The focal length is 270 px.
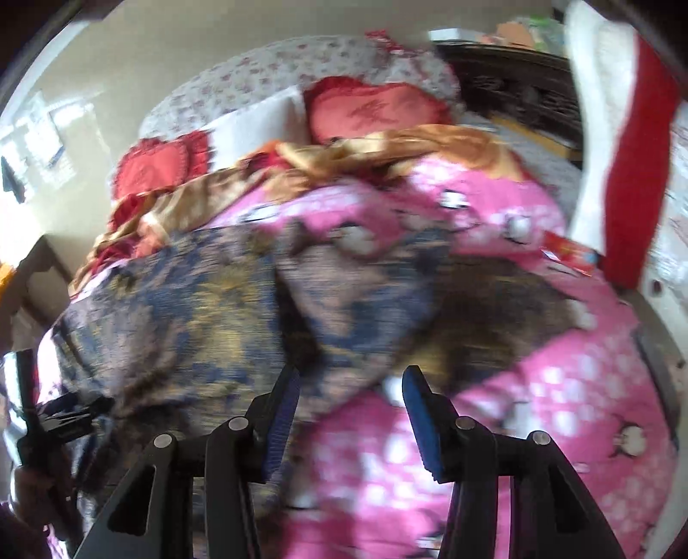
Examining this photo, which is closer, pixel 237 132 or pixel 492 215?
pixel 492 215

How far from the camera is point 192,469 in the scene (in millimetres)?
59

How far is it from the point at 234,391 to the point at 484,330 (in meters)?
0.189

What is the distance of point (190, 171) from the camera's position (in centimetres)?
54.8

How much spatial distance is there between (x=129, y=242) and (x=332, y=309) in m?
0.387

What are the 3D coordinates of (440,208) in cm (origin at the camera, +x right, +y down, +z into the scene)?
(13.2, -13.4, 33.7)

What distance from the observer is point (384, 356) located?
0.542ft

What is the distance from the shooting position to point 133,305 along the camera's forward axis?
0.755 ft

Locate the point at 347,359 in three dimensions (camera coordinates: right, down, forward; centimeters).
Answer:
(0.1, 3.6, 17.2)

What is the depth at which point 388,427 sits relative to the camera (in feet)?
0.574

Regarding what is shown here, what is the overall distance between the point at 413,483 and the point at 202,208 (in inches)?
15.63

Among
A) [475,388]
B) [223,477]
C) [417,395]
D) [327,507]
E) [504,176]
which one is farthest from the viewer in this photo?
[504,176]

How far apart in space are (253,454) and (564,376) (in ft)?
0.724

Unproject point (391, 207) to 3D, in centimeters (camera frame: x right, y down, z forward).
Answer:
(5.2, -11.3, 29.2)

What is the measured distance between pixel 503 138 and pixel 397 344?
71.5 centimetres

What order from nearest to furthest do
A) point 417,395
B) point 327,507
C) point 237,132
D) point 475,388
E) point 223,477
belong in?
point 223,477, point 417,395, point 327,507, point 475,388, point 237,132

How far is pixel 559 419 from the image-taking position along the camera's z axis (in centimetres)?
14.4

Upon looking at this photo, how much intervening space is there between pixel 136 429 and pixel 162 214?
0.279m

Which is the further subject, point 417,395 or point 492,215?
point 492,215

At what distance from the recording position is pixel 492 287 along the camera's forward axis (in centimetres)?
19.5

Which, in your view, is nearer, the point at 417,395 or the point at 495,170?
the point at 417,395

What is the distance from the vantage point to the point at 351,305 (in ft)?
0.537

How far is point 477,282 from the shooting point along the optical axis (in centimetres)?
19.9
